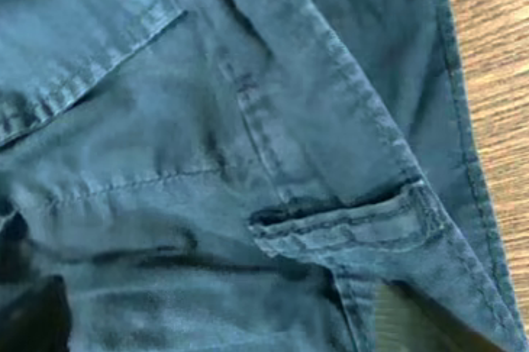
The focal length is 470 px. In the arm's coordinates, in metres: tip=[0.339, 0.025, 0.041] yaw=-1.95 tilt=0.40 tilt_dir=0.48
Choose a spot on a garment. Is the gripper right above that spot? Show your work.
Garment: pixel (118, 91)
Spot straight below the gripper: (259, 254)
Offset right in the image ~ -0.038 m
Offset up in the image ~ 0.040 m
Image right, in the arm's axes = (cos(yaw), sin(yaw)) = (cos(-1.95), sin(-1.95)) = (-0.370, -0.929)
Image up, in the arm's axes = (-sin(yaw), cos(yaw)) = (0.929, -0.370)
Move = offset right * image right + offset up * image up = -0.038 * (-0.370, -0.929) + 0.040 * (0.929, -0.370) = (0.051, 0.021) m
Goal = tip + move = (0.339, 0.025) + (0.051, 0.021) = (0.390, 0.046) m
Distance to move = sqrt(0.051**2 + 0.021**2) = 0.055 m
Lined up (within 0.02 m)? 0.055 >= 0.02, so no
